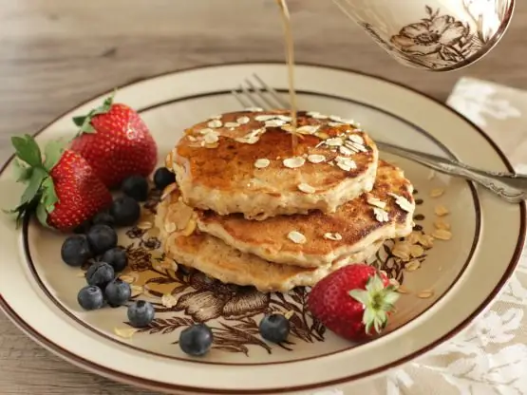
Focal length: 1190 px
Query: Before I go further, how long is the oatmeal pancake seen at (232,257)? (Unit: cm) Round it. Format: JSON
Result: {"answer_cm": 10}
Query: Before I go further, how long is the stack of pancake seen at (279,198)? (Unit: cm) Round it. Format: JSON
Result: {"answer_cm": 12}
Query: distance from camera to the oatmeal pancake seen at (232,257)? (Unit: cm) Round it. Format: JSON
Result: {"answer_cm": 57}
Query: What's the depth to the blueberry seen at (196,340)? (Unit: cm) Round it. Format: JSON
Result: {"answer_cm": 52}
